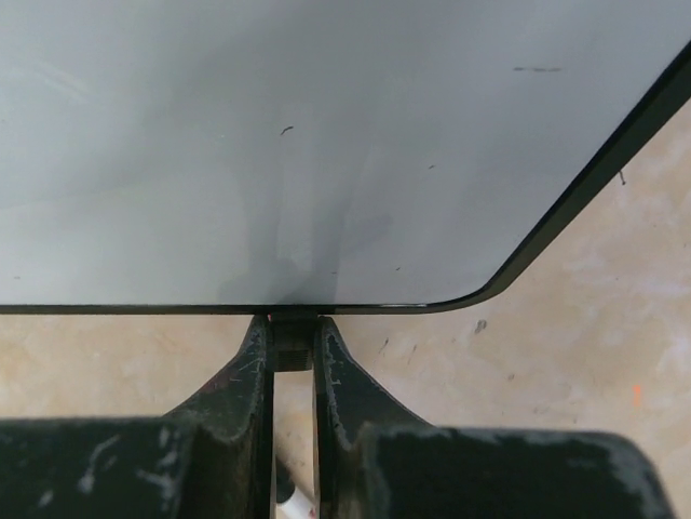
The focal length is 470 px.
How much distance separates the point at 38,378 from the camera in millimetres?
164

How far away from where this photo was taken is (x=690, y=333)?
0.192 m

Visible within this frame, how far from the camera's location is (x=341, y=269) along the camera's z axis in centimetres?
13.1

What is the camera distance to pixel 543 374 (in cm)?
18.8

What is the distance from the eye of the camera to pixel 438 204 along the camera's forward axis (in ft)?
0.362

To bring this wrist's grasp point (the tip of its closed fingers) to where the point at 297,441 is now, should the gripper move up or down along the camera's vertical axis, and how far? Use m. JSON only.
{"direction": "down", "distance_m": 0.049}

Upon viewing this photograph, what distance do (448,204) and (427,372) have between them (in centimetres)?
9.1

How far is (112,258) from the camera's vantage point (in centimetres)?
11.8

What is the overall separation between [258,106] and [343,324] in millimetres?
105

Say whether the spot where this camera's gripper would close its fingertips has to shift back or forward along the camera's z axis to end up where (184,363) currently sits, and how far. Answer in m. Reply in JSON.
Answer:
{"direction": "forward", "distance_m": 0.021}

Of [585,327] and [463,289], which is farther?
[585,327]

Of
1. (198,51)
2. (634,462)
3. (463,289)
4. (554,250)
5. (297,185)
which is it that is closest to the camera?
(634,462)

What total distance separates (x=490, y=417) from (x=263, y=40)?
168 mm

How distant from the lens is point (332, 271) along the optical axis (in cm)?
13.1

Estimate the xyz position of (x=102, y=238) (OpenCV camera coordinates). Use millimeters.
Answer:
(-60, -5, 111)

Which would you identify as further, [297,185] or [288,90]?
[297,185]

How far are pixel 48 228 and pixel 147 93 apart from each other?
5.0 centimetres

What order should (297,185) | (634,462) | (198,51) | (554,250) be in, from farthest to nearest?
(554,250) → (297,185) → (198,51) → (634,462)

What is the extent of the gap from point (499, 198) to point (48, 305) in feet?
0.432

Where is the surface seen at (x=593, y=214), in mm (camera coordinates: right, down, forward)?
(90, -16, 176)

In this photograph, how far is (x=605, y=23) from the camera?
0.248 feet

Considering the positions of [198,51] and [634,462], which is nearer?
[634,462]

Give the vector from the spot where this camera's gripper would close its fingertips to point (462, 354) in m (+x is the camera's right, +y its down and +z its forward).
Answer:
(0.059, 0.015, 0.034)

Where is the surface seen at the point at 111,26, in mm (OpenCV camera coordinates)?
(-35, -35, 68)

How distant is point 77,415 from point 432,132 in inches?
6.46

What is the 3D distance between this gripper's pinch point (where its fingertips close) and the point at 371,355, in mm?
41

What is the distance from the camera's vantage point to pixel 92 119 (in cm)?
8.1
